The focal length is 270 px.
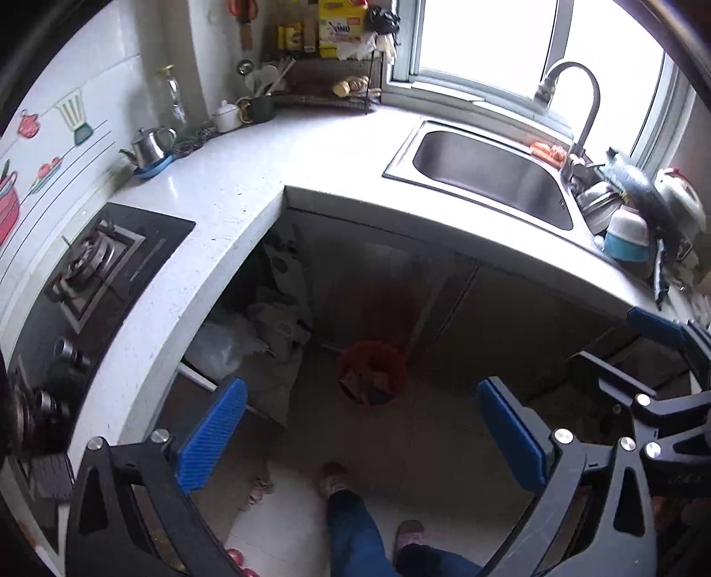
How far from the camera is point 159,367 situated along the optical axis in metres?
0.257

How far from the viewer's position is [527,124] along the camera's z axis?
56.0 cm

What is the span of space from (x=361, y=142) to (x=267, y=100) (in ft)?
1.090

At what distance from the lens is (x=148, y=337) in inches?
10.21

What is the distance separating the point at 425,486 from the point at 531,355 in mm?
581

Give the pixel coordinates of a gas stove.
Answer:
[98,262]

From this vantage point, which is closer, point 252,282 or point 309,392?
point 252,282

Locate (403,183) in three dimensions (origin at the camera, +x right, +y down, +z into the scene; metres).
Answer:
(0.077, -0.194, 0.427)

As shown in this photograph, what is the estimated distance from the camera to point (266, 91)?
1.846 feet

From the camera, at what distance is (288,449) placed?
2.733 ft

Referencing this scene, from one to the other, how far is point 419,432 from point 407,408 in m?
0.106

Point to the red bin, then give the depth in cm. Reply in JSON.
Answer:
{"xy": [372, 373], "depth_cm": 86.1}

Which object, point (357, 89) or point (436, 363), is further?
point (436, 363)

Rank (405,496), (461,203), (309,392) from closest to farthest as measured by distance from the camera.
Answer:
1. (461,203)
2. (405,496)
3. (309,392)

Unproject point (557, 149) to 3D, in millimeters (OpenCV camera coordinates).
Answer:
(581, -434, 543)

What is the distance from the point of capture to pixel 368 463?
0.818 meters

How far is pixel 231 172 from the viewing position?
0.458 metres

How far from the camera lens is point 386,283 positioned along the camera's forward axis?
0.575 m

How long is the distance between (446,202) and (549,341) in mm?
407

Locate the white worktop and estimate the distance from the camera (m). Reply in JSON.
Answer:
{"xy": [231, 187], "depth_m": 0.428}
